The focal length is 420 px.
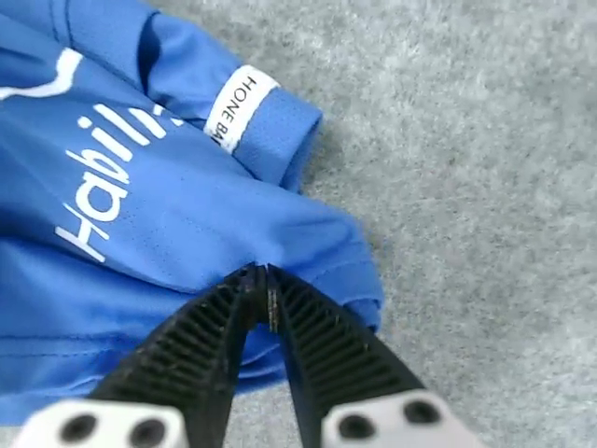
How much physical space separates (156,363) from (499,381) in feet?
0.530

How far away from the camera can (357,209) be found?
0.155m

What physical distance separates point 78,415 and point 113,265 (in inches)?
3.15

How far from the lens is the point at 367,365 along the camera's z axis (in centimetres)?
9.2

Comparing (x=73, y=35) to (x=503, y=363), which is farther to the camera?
(x=503, y=363)

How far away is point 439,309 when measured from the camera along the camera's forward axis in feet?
0.568

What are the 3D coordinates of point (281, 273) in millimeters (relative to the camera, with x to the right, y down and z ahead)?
(-4, 17, 129)

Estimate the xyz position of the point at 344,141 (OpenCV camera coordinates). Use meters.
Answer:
(0.018, -0.026, 0.144)

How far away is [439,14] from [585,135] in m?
0.066

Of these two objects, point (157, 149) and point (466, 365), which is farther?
point (466, 365)

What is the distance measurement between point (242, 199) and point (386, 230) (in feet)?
0.187

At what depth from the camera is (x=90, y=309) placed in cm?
14.8

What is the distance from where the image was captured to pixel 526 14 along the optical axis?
0.130 meters

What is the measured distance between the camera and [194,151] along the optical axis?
5.31 inches

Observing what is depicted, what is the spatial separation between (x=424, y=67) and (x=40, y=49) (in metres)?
0.118

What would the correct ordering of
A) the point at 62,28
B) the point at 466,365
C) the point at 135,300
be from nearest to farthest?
1. the point at 62,28
2. the point at 135,300
3. the point at 466,365

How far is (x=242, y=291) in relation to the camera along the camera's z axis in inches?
4.68

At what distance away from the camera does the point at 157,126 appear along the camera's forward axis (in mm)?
134

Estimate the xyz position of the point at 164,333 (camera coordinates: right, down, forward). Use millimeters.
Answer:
(-30, 27, 99)

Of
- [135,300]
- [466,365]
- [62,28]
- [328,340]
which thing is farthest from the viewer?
[466,365]

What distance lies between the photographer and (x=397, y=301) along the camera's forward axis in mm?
171

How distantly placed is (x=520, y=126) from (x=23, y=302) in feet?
0.586

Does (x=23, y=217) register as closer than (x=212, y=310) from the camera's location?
No
